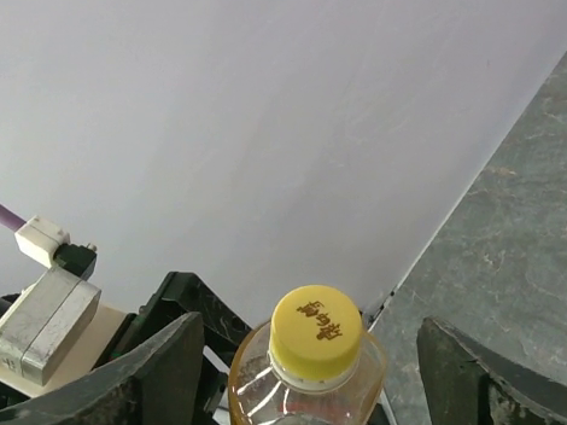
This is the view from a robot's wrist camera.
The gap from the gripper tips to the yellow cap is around 0.3 cm.
